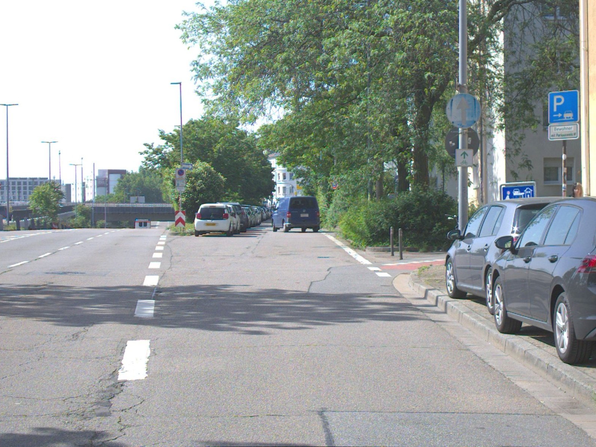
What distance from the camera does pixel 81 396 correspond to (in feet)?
32.3

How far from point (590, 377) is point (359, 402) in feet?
6.58

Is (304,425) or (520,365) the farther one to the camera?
(520,365)

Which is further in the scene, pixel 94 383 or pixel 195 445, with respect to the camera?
pixel 94 383

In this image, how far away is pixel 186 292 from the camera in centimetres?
2072

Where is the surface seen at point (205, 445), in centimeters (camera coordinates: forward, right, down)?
(802, -58, 138)

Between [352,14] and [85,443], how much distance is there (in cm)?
3194

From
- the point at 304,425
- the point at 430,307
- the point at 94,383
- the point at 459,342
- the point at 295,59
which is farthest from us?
the point at 295,59

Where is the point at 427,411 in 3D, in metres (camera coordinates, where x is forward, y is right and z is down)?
(9.44, 0.96, 1.38)

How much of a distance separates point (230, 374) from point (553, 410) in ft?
9.51

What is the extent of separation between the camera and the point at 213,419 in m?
9.04

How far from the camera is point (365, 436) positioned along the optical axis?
8.31 m

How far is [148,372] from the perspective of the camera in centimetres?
1132

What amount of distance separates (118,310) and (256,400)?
7873 mm

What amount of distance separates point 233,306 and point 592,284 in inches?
324

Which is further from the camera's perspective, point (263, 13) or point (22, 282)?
point (263, 13)

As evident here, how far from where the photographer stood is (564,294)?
1131 cm

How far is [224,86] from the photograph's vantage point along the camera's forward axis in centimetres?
4141

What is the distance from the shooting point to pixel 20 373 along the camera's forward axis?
11268mm

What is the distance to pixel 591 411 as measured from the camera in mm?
9660

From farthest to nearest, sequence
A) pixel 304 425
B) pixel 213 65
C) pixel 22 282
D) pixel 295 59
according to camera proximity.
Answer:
1. pixel 213 65
2. pixel 295 59
3. pixel 22 282
4. pixel 304 425

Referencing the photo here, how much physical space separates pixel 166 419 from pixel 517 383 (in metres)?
3.54

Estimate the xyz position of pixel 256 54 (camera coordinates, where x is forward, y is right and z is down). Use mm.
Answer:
(40144, -1311, -5275)
